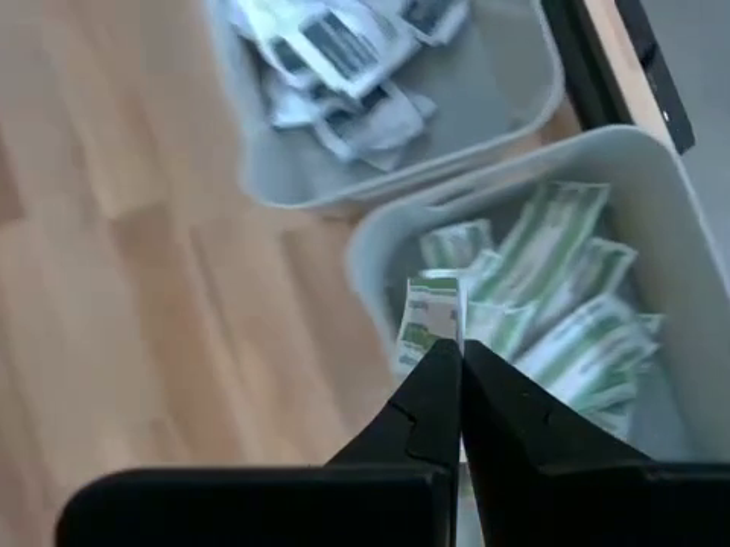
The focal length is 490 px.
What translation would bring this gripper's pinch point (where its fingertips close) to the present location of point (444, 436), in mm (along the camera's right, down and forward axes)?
(-11, 3, -44)

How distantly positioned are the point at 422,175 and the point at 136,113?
0.652 ft

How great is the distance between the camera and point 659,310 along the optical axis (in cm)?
22.2

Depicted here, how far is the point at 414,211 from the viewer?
214 millimetres

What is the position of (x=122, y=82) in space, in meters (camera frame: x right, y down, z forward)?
(-0.143, -0.114, 0.308)

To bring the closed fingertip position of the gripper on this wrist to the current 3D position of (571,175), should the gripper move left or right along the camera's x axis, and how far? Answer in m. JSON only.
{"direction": "right", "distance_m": 0.072}

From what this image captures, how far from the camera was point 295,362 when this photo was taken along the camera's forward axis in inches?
11.26

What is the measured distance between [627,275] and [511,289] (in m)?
0.060

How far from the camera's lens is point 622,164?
0.647ft

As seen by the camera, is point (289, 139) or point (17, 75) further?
point (17, 75)

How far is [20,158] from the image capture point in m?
0.315

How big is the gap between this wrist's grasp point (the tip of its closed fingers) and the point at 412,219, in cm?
12.5

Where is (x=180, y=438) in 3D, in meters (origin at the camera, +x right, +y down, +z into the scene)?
(-0.105, 0.095, 0.294)

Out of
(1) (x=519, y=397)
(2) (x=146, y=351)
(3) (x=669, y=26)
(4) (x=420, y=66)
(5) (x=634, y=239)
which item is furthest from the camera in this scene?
(3) (x=669, y=26)

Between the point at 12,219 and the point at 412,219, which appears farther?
the point at 12,219

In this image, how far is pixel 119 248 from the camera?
30.4 centimetres

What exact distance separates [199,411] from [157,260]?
0.297ft

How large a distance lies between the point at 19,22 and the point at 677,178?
37.6cm

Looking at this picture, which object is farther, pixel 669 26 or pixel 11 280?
pixel 669 26

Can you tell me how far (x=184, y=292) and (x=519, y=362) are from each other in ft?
0.633

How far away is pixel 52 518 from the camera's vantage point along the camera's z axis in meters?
0.303

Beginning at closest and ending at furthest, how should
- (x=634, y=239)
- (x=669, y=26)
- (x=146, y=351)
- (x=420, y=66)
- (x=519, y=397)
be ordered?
1. (x=519, y=397)
2. (x=634, y=239)
3. (x=420, y=66)
4. (x=146, y=351)
5. (x=669, y=26)

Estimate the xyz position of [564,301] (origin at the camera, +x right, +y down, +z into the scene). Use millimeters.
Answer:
(92, 13, 217)

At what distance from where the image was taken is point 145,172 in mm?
304

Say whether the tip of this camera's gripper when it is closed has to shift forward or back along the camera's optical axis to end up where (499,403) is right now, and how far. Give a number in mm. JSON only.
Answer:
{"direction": "back", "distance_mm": 35}

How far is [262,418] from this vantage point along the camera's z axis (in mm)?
287

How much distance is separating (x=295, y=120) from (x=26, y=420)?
235mm
